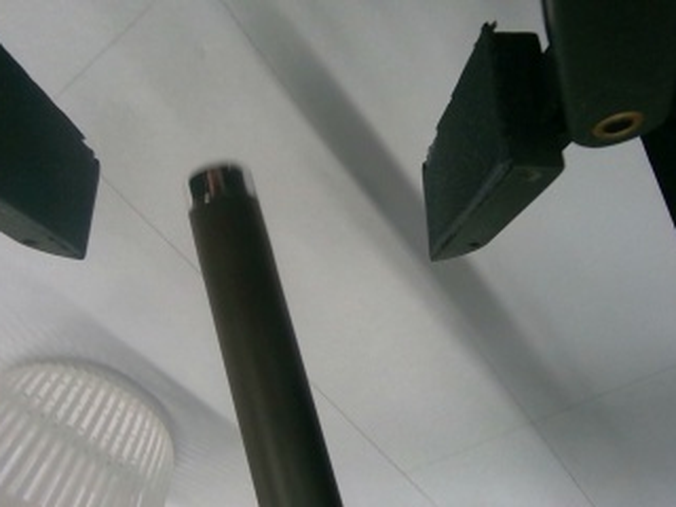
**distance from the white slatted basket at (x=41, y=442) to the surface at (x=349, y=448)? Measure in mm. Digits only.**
183

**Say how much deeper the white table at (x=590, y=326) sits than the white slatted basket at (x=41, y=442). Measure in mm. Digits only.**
45

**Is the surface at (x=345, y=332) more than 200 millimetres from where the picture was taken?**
Yes.

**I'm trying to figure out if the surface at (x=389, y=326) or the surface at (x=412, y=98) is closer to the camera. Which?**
surface at (x=412, y=98)

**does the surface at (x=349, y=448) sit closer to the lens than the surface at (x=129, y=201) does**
No.

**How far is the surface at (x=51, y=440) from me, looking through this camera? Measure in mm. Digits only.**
215

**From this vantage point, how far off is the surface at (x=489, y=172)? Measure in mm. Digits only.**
74

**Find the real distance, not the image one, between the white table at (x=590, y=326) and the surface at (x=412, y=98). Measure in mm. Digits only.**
160

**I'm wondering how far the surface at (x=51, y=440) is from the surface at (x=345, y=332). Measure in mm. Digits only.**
158

